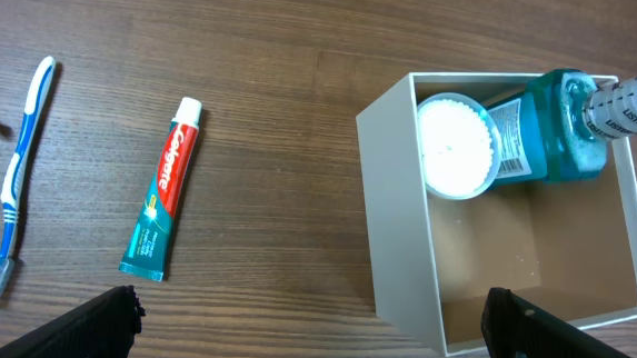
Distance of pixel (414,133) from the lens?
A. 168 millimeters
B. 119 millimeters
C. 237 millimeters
C
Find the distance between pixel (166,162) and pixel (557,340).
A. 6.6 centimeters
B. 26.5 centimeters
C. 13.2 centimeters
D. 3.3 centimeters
B
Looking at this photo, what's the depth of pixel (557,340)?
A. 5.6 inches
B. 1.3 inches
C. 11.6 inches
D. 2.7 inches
D
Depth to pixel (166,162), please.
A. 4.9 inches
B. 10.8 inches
B
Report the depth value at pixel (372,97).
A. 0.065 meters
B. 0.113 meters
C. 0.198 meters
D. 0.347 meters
D
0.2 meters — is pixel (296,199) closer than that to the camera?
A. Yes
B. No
B
